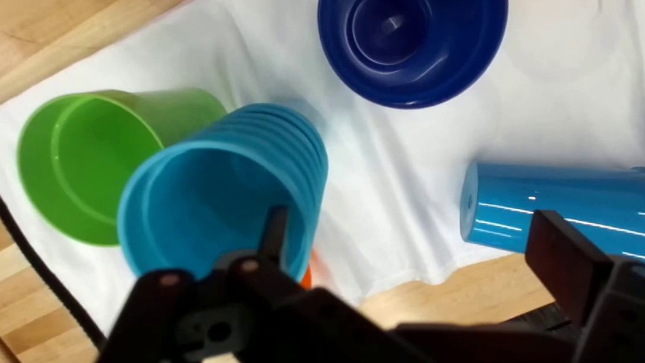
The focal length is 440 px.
The spot at (60, 299) has a depth from the camera of four hundred forty-eight millimetres.
The distance between the lens and the spot at (325, 298) is ninety-three millimetres.
The distance between the camera and the spot at (462, 273) comes out to four hundred ten millimetres.
The range from the camera to the spot at (344, 106) is three hundred sixty-nine millimetres.
The spot at (23, 218) appears at a camera distance of four hundred twenty-two millimetres.
The vector from the spot at (325, 298) to the spot at (23, 218) has a length of four hundred thirty-six millimetres.
A string stretched from the spot at (60, 299) to the spot at (204, 16) would measure three hundred nineteen millimetres.
